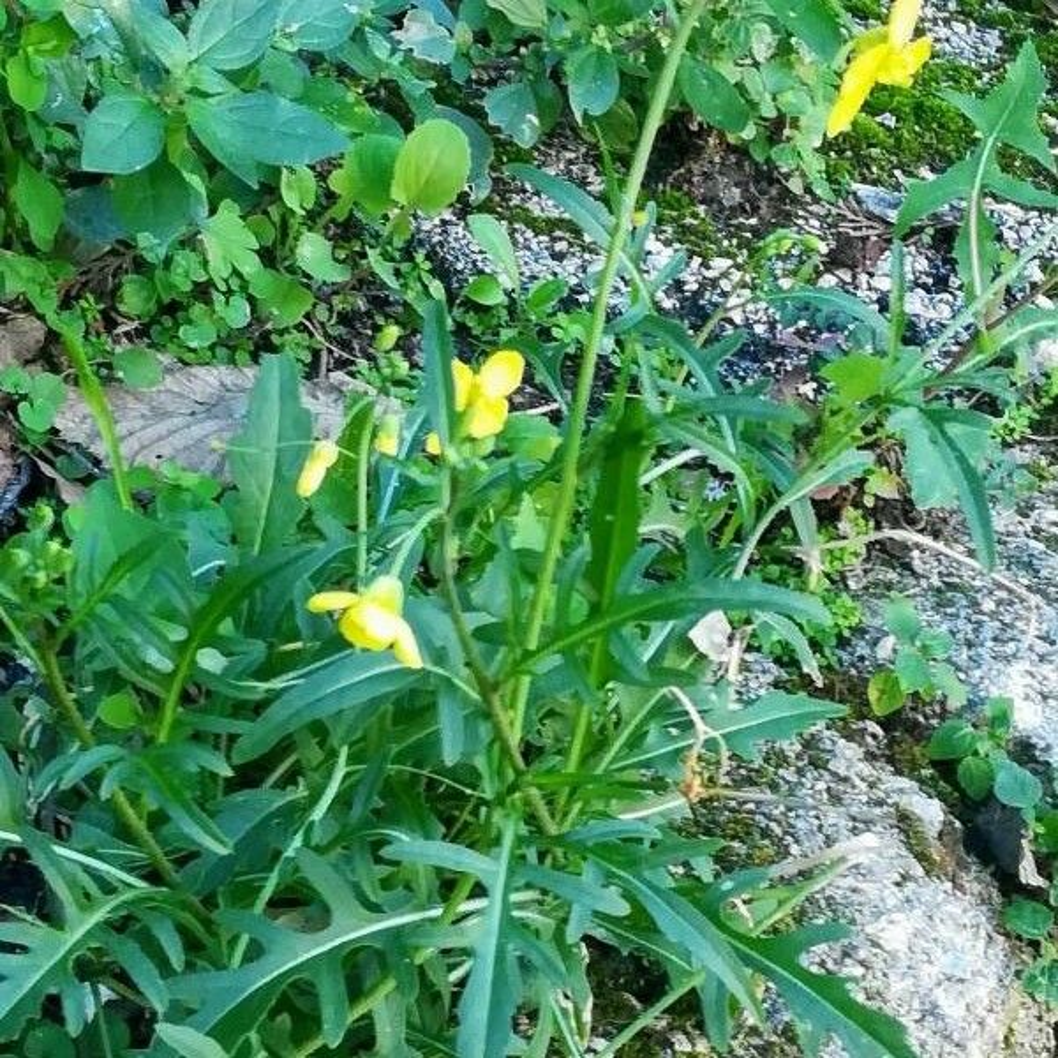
Say the depth of pixel (854, 678). Use inches. Answer: About 29.5 inches.
Depth of the fallen dead leaf at (189, 417) from the viewer? Use inches. Answer: About 30.9 inches.
Camera-to-gray rock at (898, 900) range? Use inches. Answer: About 26.7 inches.
Which one's nearer, pixel (672, 720) or the flowering stem at (476, 658)? Answer: The flowering stem at (476, 658).
How far is the yellow flower at (372, 618) from where the picture was taken? Use inches. Answer: About 18.5 inches.
Please determine how far apart the green leaf at (681, 607) and the gray rock at (898, 900) are. Use inches. Answer: About 7.6 inches.
Between the green leaf at (681, 607) and pixel (931, 290), which is nearer the lens? Answer: The green leaf at (681, 607).
